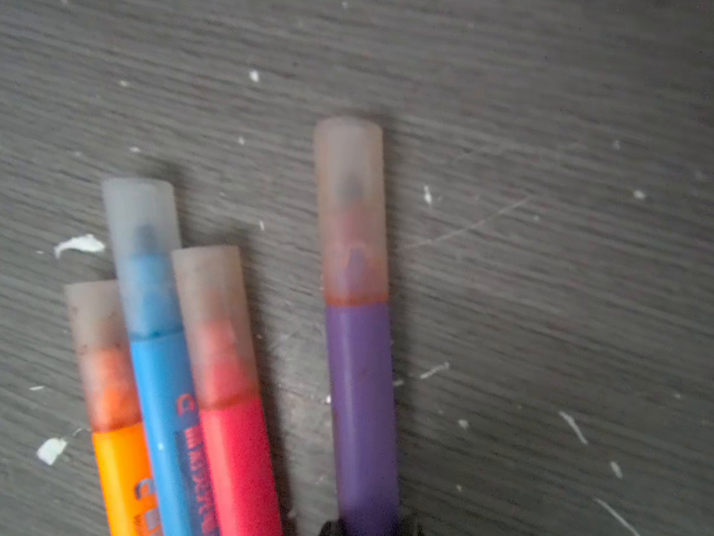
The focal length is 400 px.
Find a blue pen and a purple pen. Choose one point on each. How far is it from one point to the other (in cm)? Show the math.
Blue pen: pixel (138, 199), depth ≈ 9.4 cm
Purple pen: pixel (346, 140), depth ≈ 8.3 cm
Gap in the image plane ≈ 5.1 cm
Depth gap = 9.4 - 8.3 = 1.1 cm
Total distance = √(gap in the image plane² + depth gap²) = √(5.1² + 1.1²) = 5.2 cm
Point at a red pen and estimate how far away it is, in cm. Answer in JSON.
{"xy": [208, 268], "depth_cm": 9.2}
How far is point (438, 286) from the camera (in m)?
0.095
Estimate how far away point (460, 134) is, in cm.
8.9
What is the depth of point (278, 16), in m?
0.093
